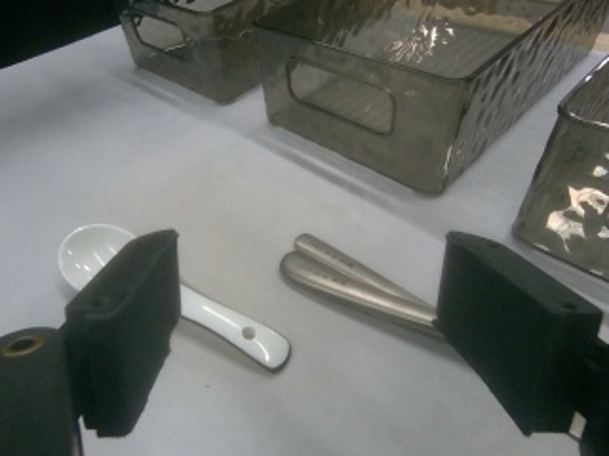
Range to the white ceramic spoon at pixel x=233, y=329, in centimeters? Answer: 18.7 centimeters
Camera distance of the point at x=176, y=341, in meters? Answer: 0.196 meters
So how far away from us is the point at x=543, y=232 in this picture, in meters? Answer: 0.217 meters
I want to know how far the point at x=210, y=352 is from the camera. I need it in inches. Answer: 7.5 inches
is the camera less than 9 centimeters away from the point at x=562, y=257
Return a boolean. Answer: False
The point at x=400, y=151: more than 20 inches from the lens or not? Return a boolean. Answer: False
